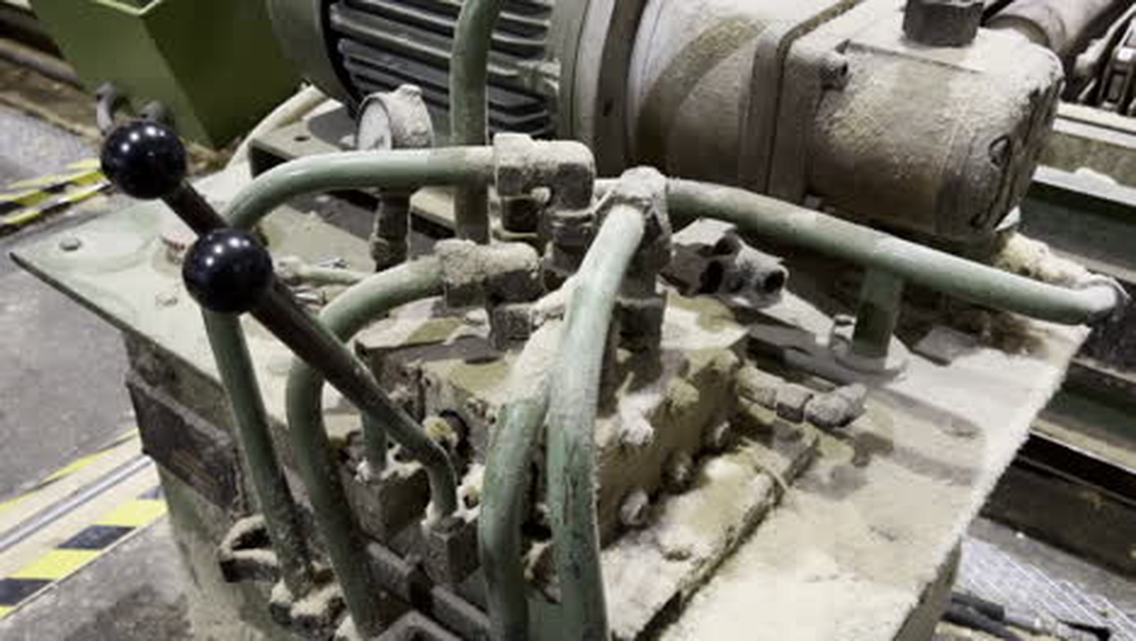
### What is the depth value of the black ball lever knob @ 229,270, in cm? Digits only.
65.0

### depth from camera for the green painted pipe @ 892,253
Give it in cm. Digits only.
85.1

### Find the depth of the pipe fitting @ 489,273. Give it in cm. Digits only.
82.4

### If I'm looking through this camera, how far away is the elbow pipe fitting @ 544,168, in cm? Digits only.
82.5

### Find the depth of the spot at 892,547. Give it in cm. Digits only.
85.1

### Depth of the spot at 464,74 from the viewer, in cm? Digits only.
91.6

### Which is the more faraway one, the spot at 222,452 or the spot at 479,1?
spot at 222,452

